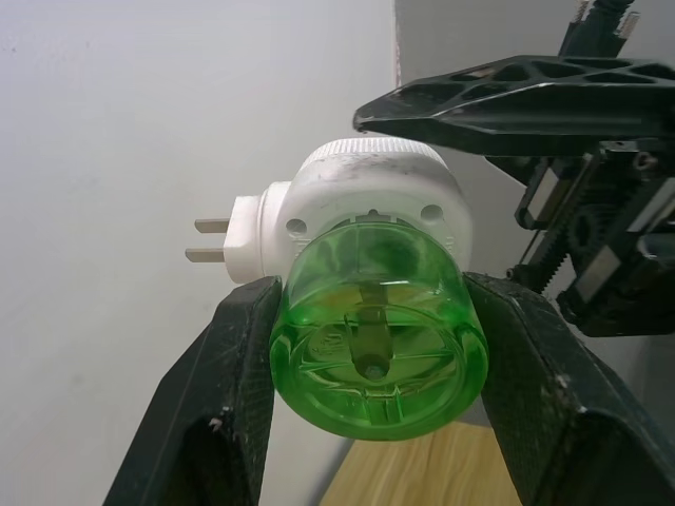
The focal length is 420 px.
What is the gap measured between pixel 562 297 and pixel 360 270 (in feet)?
0.271

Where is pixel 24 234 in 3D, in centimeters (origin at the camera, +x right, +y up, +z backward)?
(-13.2, 0.8, -17.5)

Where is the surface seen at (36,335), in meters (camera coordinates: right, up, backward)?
(-0.129, -0.036, -0.178)

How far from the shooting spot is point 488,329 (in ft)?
0.266

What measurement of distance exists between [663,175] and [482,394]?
66 millimetres

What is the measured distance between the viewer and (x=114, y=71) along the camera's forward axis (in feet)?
0.690

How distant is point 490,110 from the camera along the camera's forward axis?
0.301 feet

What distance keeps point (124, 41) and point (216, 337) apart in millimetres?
212

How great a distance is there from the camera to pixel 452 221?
0.100 m

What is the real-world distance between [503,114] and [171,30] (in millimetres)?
226

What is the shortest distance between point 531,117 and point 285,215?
0.061 meters

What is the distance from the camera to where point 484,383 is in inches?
3.12

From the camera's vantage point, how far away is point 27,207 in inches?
6.91

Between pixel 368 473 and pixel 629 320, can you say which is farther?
pixel 368 473

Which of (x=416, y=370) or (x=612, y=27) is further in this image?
(x=612, y=27)

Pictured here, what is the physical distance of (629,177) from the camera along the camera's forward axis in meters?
0.099

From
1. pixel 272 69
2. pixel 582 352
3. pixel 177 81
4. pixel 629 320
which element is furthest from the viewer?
pixel 272 69

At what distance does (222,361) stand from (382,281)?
3.2 centimetres

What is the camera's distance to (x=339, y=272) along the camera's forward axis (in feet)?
0.270

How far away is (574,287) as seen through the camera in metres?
0.124

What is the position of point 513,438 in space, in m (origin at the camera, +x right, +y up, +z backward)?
(0.030, -0.032, -0.071)

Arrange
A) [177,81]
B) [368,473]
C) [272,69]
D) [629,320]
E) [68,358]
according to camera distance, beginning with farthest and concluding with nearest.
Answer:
[368,473] → [272,69] → [177,81] → [68,358] → [629,320]
